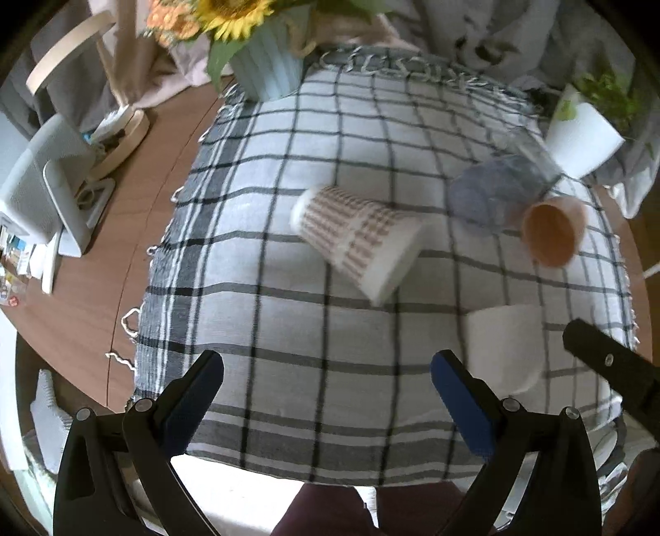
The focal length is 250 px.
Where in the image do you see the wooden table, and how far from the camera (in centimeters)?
(124, 231), 25.3 centimeters

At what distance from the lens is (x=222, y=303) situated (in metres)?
0.213

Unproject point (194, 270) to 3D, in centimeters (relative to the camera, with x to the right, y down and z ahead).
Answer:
(-13.0, -0.9, 22.4)

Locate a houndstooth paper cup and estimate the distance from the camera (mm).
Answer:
(355, 239), 166 mm

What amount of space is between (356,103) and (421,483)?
463 mm

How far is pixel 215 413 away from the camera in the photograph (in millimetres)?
180

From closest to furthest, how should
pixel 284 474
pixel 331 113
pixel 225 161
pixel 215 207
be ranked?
pixel 284 474 < pixel 215 207 < pixel 225 161 < pixel 331 113

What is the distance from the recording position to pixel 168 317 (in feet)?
0.686

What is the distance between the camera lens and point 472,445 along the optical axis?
0.062 meters

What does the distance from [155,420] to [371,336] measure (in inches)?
6.67

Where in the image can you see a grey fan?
(45, 186)

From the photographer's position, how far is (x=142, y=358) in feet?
0.646

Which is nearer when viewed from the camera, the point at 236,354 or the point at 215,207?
the point at 236,354

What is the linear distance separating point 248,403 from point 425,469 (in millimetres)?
162

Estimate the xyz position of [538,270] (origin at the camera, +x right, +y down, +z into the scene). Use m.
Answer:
(0.240, -0.011, 0.214)

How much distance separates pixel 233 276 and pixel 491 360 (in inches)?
8.84

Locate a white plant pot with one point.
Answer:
[582,132]

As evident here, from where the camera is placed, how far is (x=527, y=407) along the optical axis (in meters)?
0.166

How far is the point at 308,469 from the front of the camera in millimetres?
164

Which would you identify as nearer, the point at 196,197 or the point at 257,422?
the point at 257,422

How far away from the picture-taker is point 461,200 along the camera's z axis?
0.212 meters
